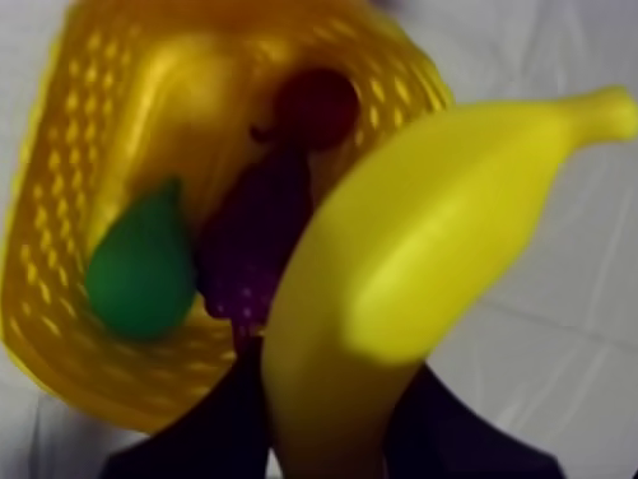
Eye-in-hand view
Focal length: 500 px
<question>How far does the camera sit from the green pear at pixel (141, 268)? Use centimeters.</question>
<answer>24.6 cm</answer>
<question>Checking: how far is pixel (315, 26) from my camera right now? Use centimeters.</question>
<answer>23.0 cm</answer>
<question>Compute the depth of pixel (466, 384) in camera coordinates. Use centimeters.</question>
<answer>38.2 cm</answer>
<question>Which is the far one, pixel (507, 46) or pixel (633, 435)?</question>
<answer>pixel (633, 435)</answer>
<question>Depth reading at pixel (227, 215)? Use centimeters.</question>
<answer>26.1 cm</answer>
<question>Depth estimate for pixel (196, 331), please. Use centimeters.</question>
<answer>29.5 cm</answer>
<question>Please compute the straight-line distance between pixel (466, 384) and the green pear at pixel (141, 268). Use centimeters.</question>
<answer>27.3 cm</answer>
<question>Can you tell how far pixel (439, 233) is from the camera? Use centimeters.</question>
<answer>7.6 cm</answer>
